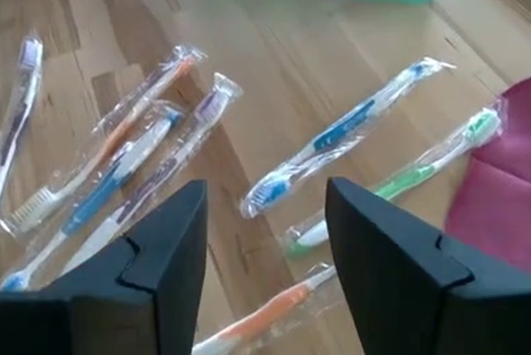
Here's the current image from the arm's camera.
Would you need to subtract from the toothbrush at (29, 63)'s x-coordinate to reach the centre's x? no
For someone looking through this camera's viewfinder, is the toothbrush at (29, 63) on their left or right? left
